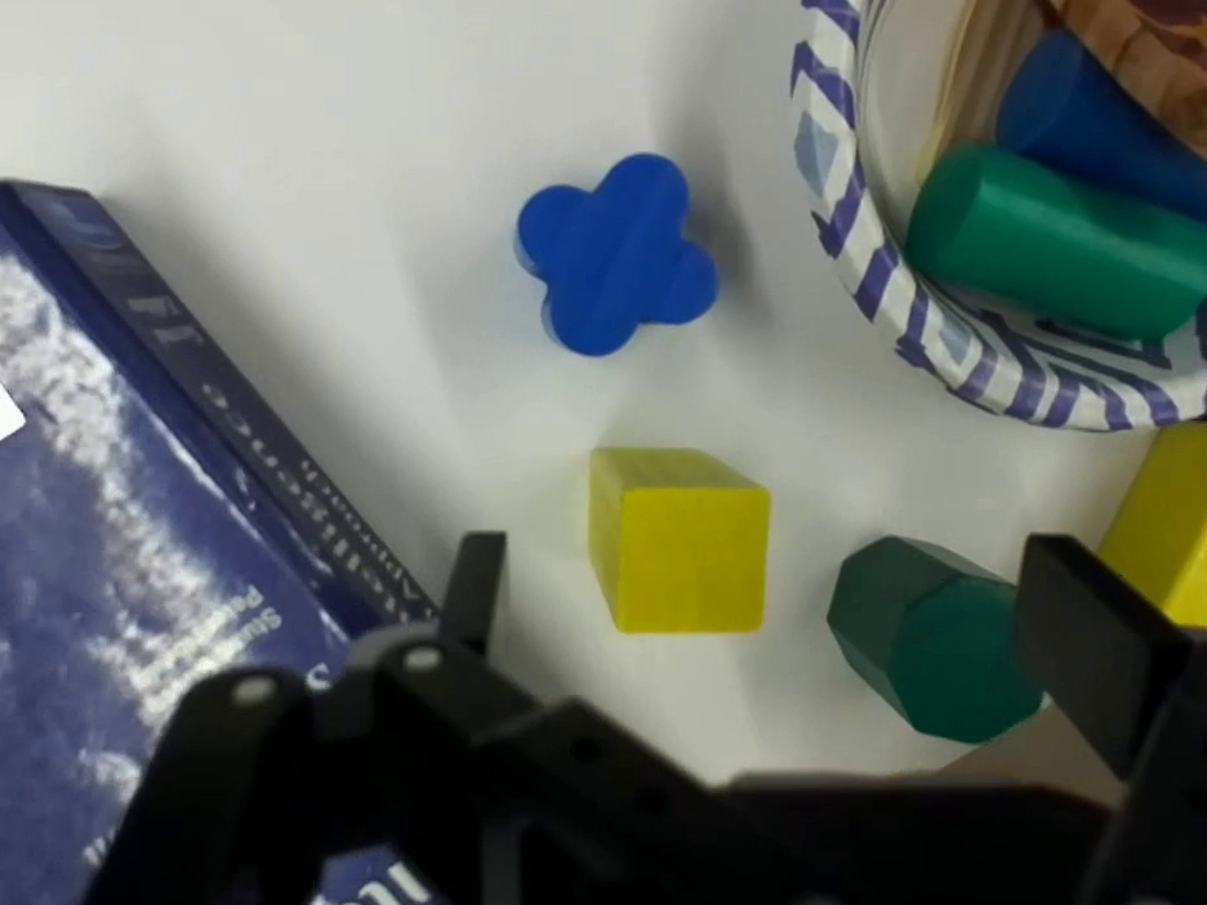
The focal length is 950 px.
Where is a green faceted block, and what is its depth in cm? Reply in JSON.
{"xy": [961, 665], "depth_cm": 21.6}
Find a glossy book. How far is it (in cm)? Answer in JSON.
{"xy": [58, 585], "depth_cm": 18.8}
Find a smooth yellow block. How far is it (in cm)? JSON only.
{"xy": [693, 557], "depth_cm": 19.5}
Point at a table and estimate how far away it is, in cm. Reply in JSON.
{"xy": [366, 71], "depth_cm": 22.6}
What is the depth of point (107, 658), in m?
0.192
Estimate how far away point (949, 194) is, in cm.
21.6
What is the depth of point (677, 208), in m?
0.197
